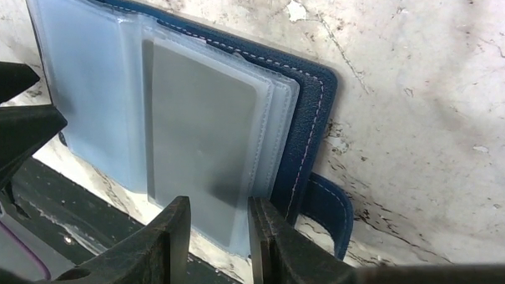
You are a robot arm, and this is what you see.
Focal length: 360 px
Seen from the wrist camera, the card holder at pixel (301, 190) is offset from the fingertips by 0.03 m to the right.
